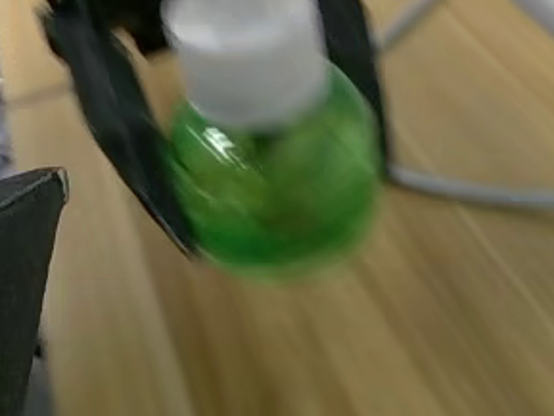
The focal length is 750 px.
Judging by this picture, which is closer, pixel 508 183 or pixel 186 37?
pixel 186 37

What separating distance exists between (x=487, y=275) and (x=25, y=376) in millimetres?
247

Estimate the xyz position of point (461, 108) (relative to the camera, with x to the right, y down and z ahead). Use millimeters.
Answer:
(88, -48, 357)

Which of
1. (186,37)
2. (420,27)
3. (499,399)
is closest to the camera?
(186,37)

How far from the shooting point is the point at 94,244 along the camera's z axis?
0.349 meters

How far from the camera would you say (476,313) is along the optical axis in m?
0.297

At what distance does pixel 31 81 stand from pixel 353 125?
327 mm

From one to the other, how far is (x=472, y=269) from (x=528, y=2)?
0.184 m

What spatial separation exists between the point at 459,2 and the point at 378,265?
0.553ft

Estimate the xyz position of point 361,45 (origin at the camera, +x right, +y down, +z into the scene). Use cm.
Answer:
(2.0, -3.8, 17.3)

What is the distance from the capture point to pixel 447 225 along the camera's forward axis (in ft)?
1.053

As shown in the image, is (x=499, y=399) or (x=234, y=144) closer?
(x=234, y=144)

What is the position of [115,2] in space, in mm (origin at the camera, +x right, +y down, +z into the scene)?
(-41, -52, 185)

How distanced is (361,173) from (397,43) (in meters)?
0.251

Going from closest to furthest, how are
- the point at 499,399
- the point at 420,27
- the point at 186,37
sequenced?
the point at 186,37
the point at 499,399
the point at 420,27

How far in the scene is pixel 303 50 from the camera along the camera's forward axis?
0.435 feet

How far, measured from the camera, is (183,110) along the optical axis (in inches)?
6.10

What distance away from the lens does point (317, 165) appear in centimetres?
15.1

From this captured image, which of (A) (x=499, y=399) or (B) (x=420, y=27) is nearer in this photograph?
(A) (x=499, y=399)

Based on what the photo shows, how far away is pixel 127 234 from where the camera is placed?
1.142 ft

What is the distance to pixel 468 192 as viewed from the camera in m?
0.325

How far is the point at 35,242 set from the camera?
92mm

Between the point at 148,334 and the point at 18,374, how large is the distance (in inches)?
9.36
